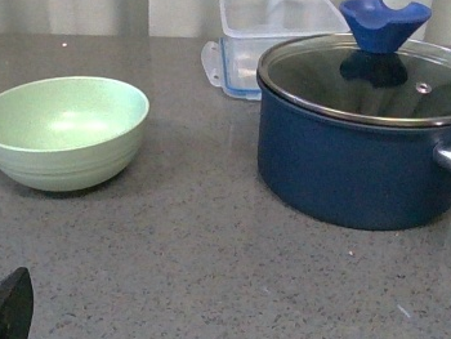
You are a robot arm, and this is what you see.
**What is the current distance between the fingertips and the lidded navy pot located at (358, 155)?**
That's about 24.8 cm.

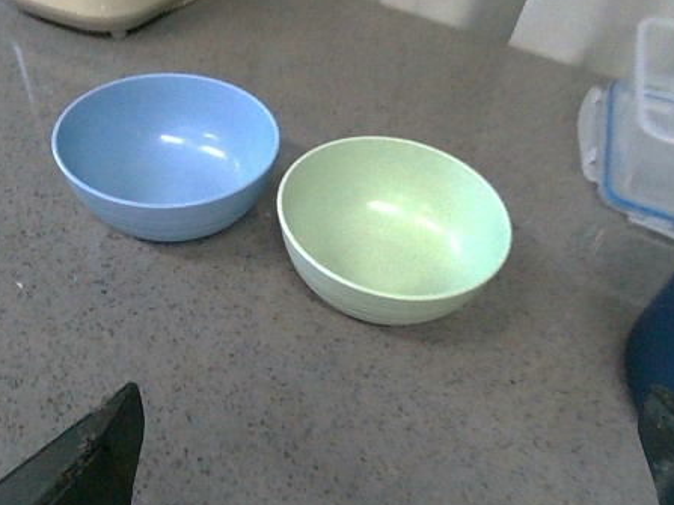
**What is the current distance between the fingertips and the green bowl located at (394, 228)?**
That's about 30.3 cm.

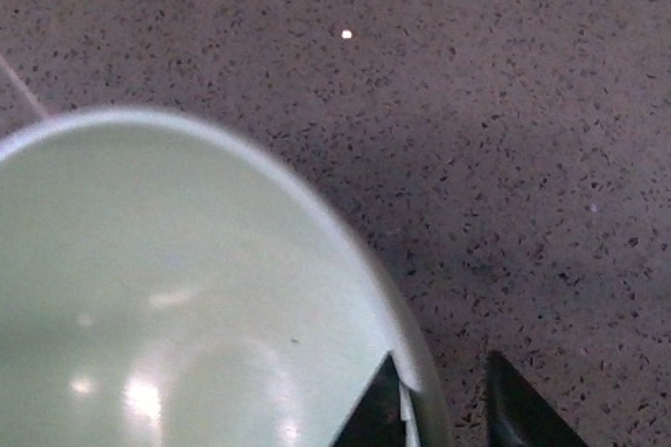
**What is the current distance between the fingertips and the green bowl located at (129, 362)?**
That's about 10.5 cm.

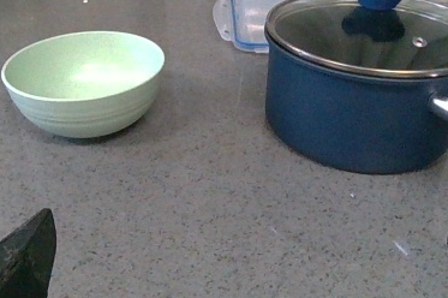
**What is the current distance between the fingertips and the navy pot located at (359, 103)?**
That's about 24.8 cm.

